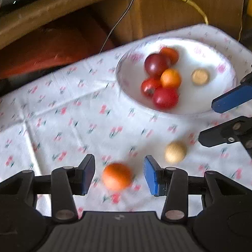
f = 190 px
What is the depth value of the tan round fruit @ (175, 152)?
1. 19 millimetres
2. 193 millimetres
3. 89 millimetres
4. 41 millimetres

2. 193 millimetres

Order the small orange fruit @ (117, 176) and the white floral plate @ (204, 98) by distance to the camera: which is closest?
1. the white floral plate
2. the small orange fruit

2. the small orange fruit

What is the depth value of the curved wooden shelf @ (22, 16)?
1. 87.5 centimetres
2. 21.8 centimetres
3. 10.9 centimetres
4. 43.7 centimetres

2. 21.8 centimetres

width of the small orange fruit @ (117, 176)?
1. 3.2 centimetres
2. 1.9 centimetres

1. 3.2 centimetres

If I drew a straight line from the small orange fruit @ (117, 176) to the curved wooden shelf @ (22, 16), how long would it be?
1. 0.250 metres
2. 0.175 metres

1. 0.250 metres

